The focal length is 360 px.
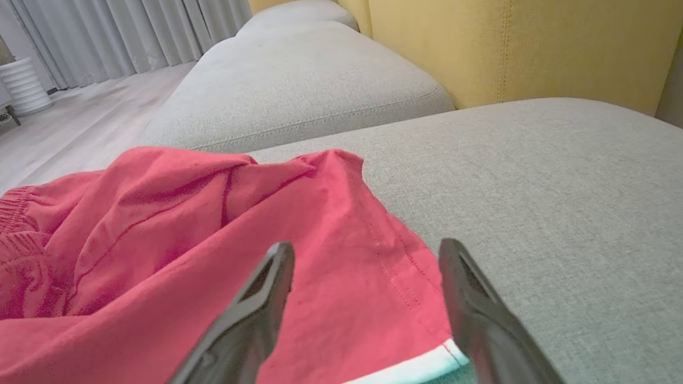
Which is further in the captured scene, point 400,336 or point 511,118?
point 511,118

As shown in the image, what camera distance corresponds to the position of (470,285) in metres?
0.082

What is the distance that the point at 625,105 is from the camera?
54.0cm

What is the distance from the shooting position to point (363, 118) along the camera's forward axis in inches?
22.70

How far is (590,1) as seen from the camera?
1.512 feet

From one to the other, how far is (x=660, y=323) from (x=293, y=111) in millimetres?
524

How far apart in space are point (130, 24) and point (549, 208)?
152.36 inches

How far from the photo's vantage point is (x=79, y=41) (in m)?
3.267

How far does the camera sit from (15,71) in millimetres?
2634

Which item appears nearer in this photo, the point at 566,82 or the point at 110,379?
the point at 110,379

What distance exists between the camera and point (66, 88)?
341.1 centimetres

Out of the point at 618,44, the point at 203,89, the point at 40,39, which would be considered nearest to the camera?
the point at 618,44

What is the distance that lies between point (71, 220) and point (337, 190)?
14.3cm

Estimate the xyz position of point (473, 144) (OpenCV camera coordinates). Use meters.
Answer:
(0.115, -0.041, 0.313)

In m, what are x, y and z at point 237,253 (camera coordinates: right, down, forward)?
(-0.048, 0.029, 0.168)

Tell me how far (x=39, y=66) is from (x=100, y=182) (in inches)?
159.56

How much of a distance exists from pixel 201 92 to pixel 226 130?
0.190 metres

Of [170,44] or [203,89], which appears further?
[170,44]

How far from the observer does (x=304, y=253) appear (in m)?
0.179

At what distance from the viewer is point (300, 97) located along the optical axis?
1.995 ft

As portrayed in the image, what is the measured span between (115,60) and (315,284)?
395.0 centimetres

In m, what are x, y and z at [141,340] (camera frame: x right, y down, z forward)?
(-0.081, 0.060, 0.144)

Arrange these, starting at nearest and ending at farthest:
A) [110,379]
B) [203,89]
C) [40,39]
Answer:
[110,379] → [203,89] → [40,39]
